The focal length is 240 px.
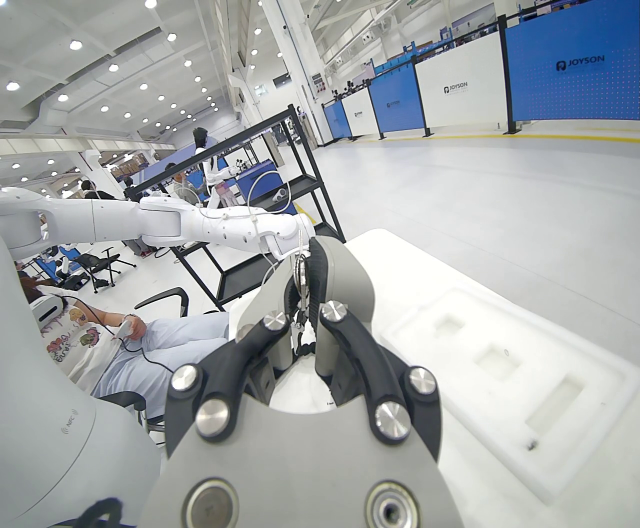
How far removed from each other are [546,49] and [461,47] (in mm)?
987

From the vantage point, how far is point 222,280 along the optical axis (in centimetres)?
147.4

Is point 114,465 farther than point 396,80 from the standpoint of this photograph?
No

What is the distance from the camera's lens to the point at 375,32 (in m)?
4.779

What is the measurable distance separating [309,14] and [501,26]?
4.055 m

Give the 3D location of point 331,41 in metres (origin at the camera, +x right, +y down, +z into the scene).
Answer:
(0.459, -5.144, 5.681)

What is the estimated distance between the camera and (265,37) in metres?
5.502

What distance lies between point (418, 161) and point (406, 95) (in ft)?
4.879

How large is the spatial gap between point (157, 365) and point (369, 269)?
0.737 metres

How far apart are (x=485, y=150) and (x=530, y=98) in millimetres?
709

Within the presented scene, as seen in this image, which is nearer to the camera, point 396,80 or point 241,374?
point 241,374

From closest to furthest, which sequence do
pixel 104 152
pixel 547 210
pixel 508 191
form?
pixel 547 210, pixel 508 191, pixel 104 152

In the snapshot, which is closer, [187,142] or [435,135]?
[435,135]

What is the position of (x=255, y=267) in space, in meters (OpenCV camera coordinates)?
(-0.359, 0.103, 1.481)

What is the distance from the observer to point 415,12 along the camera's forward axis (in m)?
3.944

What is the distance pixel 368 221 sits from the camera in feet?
7.405

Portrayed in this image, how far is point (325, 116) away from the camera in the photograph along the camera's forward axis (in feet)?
19.028

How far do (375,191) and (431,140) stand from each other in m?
1.836

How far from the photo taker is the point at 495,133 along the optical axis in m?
2.953

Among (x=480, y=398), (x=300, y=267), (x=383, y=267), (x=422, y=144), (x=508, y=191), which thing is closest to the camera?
(x=300, y=267)

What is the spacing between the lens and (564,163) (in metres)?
1.773

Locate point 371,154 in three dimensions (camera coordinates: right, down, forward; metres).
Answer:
(1.089, -1.778, 4.408)

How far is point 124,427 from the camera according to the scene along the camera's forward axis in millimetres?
402
